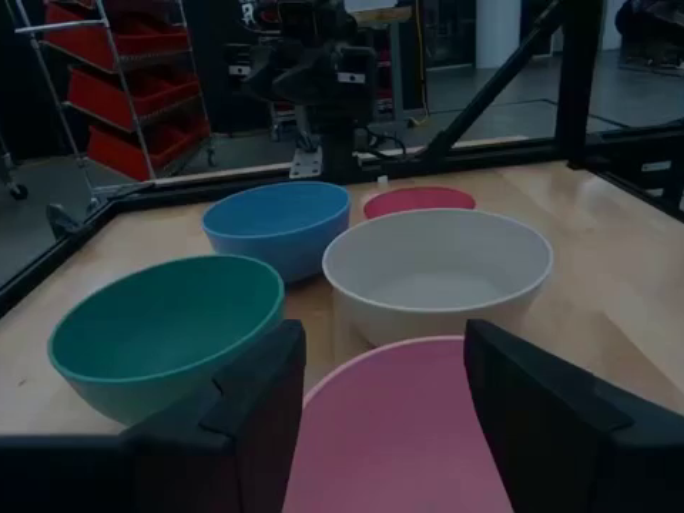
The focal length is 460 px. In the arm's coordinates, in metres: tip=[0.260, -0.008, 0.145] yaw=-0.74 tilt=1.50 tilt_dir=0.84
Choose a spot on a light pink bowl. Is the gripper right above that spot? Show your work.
Light pink bowl: pixel (392, 449)
Spot straight below the gripper: below the image
Offset right in the image ~ -0.001 m
Offset up in the image ~ 0.093 m
Image right, in the arm's axes = (cos(yaw), sin(yaw)) = (cos(-0.74), sin(-0.74)) = (0.738, -0.674)
Image up, in the arm's axes = (-sin(yaw), cos(yaw)) = (0.674, 0.738)
Move = offset right * image right + offset up * image up = -0.001 * (0.738, -0.674) + 0.093 * (0.674, 0.738) = (0.062, 0.069) m
Target = tip + move = (0.260, -0.008) + (0.062, 0.069) = (0.322, 0.061) m
Length of the move = sqrt(0.062**2 + 0.069**2) = 0.093 m
Lined up (within 0.02 m)? 0.093 >= 0.02, so no
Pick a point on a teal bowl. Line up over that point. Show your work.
Teal bowl: pixel (144, 341)
Spot straight below the gripper: below the image
Offset right in the image ~ -0.183 m
Offset up in the image ~ 0.205 m
Image right, in the arm's axes = (cos(yaw), sin(yaw)) = (cos(-0.74), sin(-0.74)) = (0.738, -0.674)
Image up, in the arm's axes = (-sin(yaw), cos(yaw)) = (0.674, 0.738)
Move = offset right * image right + offset up * image up = -0.183 * (0.738, -0.674) + 0.205 * (0.674, 0.738) = (0.003, 0.275) m
Target = tip + move = (0.260, -0.008) + (0.003, 0.275) = (0.263, 0.267) m
Length of the move = sqrt(0.003**2 + 0.275**2) = 0.275 m
Lined up before moving (within 0.02 m)? 0.275 >= 0.02, so no
